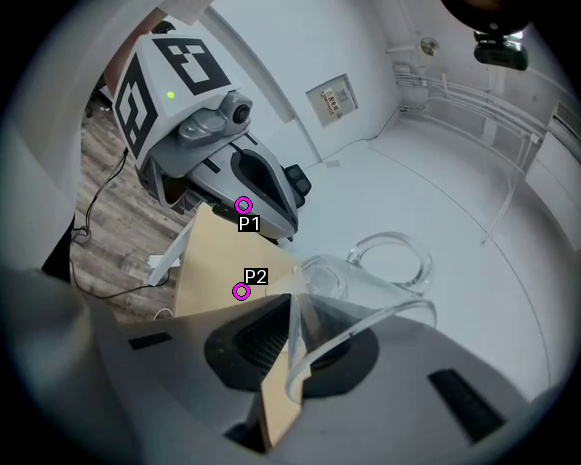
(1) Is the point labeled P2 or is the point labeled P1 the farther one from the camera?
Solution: The point labeled P2
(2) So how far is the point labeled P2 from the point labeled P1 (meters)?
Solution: Approximately 0.36 metres
